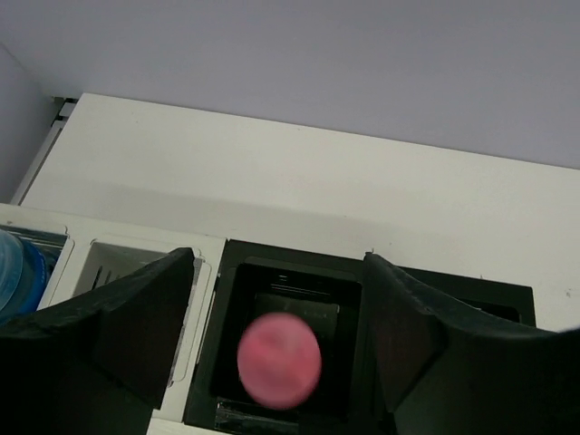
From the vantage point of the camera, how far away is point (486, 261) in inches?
13.83

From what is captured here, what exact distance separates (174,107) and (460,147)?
1.125 feet

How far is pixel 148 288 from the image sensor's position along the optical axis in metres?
0.107

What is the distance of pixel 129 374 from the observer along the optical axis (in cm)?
9.5

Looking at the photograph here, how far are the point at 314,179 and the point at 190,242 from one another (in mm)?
198

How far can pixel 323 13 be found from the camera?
0.960 feet

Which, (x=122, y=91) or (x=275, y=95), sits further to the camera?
(x=122, y=91)

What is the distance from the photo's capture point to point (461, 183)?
0.387 meters

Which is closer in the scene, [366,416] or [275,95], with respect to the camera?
[366,416]

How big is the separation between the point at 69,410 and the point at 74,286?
0.552ft

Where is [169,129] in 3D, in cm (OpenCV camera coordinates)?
(-14.4, -11.0, 42.4)

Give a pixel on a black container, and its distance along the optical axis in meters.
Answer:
[220,349], 0.203 meters

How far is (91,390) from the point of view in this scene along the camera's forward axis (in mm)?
78

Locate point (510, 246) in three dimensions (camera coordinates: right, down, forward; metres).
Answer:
(0.223, 0.026, 0.357)

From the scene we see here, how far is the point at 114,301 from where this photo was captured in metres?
0.090

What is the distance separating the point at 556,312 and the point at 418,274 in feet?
0.703

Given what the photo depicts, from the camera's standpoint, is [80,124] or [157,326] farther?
[80,124]

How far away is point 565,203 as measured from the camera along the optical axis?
1.231ft
